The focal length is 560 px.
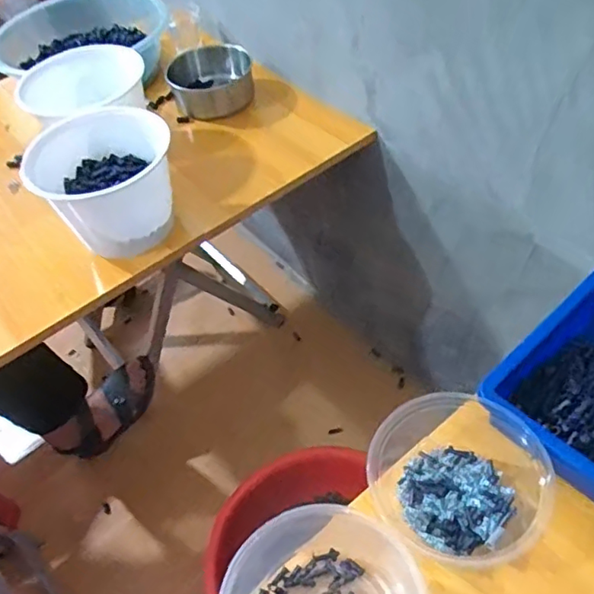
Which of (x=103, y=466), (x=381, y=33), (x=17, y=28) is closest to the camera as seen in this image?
(x=381, y=33)

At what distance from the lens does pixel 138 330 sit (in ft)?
4.555

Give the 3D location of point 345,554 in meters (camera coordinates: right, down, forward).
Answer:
(0.039, 0.209, 0.441)

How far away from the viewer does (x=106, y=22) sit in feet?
3.537

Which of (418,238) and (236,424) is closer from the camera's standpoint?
(418,238)

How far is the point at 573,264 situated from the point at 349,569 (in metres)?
0.432

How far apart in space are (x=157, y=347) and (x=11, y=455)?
1.378ft

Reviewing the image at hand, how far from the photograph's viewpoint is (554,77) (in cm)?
55.9

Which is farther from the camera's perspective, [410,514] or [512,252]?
[512,252]

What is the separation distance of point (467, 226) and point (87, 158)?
520 millimetres

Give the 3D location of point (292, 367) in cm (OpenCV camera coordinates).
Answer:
(-1.0, 15.2, 119.2)

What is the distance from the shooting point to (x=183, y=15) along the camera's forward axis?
3.302 ft

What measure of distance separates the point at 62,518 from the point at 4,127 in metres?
0.717

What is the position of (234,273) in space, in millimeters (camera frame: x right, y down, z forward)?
(-135, -49, 1215)

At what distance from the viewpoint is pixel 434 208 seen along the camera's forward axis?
0.815 metres

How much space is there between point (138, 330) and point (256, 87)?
28.12 inches

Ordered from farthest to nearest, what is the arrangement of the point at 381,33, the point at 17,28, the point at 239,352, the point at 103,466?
the point at 239,352
the point at 103,466
the point at 17,28
the point at 381,33

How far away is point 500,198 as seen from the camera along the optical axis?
69.6cm

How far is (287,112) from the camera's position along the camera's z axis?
0.908 meters

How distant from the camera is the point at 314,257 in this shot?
123.6cm

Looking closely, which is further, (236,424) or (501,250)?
(236,424)

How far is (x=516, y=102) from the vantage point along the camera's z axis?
2.003ft

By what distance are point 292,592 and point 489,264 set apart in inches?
21.10
